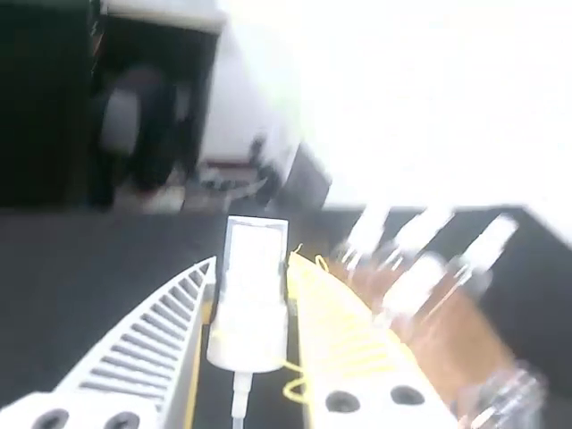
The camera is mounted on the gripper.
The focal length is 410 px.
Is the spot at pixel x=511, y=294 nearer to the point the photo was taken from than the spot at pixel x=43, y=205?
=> yes
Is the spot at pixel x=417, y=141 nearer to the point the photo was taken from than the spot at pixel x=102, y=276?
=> no
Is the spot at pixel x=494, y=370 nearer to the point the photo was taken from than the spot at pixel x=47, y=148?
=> yes
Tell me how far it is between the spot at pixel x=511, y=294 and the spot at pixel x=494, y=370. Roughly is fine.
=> approximately 16 centimeters
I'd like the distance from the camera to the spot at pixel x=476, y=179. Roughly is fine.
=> approximately 81 centimeters
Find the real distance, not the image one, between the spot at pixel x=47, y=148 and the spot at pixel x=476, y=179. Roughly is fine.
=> approximately 80 centimeters
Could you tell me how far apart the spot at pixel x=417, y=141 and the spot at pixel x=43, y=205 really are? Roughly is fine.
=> approximately 81 centimeters
